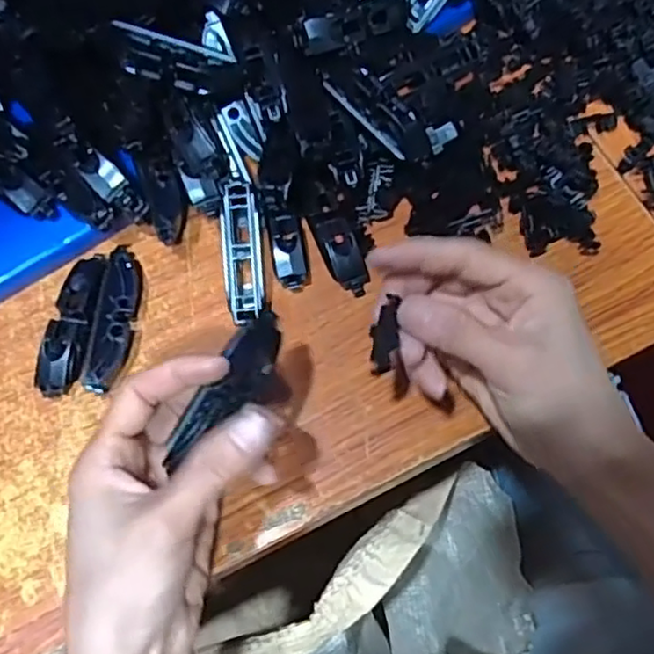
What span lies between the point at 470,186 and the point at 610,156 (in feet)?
0.310

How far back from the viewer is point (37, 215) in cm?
35.9

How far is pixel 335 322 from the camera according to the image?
0.358 metres

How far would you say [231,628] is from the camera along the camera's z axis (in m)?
0.531

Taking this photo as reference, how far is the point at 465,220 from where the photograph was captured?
0.372m

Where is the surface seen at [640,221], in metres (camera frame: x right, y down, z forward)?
(0.181, -0.061, 0.381)

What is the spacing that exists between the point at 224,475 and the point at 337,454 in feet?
0.320

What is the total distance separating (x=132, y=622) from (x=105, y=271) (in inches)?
7.38

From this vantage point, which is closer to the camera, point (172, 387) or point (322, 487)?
point (172, 387)

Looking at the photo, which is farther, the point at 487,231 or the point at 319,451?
the point at 487,231

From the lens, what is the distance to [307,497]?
1.059ft

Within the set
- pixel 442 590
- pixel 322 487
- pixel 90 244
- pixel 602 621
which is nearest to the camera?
pixel 322 487

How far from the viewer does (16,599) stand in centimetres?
30.5

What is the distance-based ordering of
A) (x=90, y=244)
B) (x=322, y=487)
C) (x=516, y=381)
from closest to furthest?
(x=516, y=381) → (x=322, y=487) → (x=90, y=244)

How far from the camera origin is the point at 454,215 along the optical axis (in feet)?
1.234

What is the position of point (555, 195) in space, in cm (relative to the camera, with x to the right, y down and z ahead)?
(12.8, -7.3, 36.7)

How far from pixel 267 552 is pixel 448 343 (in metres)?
0.133

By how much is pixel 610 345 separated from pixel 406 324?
13.7 centimetres

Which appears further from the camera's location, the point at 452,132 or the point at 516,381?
the point at 452,132

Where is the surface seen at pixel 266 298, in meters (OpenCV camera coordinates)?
(-0.032, -0.015, 0.357)

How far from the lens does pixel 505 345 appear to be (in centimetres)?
26.4

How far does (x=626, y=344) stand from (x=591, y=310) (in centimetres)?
2.6

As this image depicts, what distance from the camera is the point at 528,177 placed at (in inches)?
14.91
